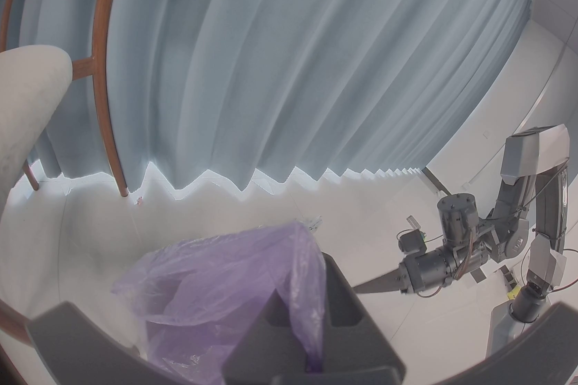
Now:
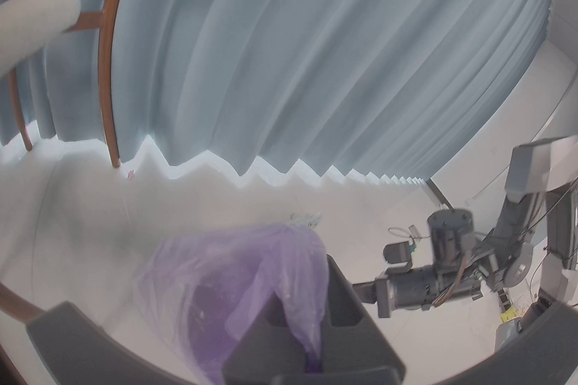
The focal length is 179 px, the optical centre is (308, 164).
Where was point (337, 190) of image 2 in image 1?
[334, 190]
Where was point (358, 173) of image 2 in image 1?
[353, 172]
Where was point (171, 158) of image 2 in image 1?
[175, 181]
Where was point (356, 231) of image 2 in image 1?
[356, 228]
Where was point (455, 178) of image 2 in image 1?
[450, 164]
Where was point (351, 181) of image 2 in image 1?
[347, 180]
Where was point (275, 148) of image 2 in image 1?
[271, 160]
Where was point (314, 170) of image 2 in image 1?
[310, 175]
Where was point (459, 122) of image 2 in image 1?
[448, 111]
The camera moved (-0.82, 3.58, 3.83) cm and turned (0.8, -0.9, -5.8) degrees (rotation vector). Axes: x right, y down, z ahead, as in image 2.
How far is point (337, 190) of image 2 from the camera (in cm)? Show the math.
Match in image 1: (334, 190)
Lens distortion: small
Corrected for the turn = (334, 190) rotated by (-0.8, 0.9, 5.8) degrees = (334, 195)
Disparity in y = 195 - 190 = 5 px, too small to triangulate
Estimated depth ≈ 88.0 cm
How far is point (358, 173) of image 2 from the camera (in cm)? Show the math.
Match in image 1: (353, 172)
Lens distortion: small
Corrected for the turn = (353, 172) rotated by (-0.8, 0.9, 5.8) degrees = (355, 179)
Disparity in y = 179 - 173 = 6 px, too small to triangulate
Estimated depth ≈ 113.6 cm
